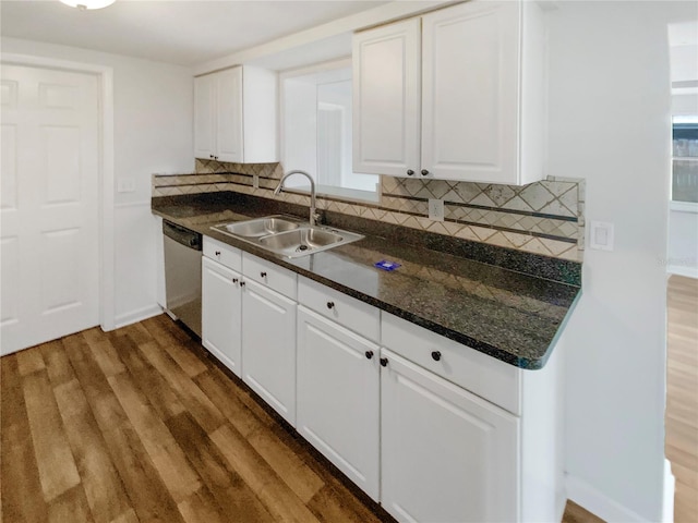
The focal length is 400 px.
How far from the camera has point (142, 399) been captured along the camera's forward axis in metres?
2.39

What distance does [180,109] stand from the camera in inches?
137

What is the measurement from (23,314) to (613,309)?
144 inches

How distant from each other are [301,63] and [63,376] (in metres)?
2.62

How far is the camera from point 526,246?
1769 millimetres

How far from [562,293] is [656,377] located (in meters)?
0.45

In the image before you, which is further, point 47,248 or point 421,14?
point 47,248

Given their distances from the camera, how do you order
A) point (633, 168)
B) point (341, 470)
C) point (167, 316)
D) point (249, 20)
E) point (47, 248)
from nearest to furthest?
point (633, 168)
point (341, 470)
point (249, 20)
point (47, 248)
point (167, 316)

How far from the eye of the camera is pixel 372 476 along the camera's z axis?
1599mm

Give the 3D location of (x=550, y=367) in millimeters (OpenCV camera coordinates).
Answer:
(691, 365, 1390)

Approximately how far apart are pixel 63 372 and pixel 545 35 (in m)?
3.30

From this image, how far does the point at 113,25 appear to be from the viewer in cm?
233

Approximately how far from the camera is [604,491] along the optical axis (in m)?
1.65

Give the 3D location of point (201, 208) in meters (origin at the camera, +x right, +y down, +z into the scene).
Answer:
(-1.25, -0.45, 3.42)

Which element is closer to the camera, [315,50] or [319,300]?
[319,300]

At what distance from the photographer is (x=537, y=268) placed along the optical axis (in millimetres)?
1740

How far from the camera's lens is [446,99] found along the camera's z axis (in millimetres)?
1638

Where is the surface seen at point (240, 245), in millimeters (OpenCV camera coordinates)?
(-598, -87, 2230)

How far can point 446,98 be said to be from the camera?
5.37 ft

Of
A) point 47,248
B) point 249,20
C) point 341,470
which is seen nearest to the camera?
point 341,470

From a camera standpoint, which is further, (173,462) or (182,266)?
(182,266)

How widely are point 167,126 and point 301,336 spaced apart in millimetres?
2500

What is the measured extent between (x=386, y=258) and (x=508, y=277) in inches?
22.3
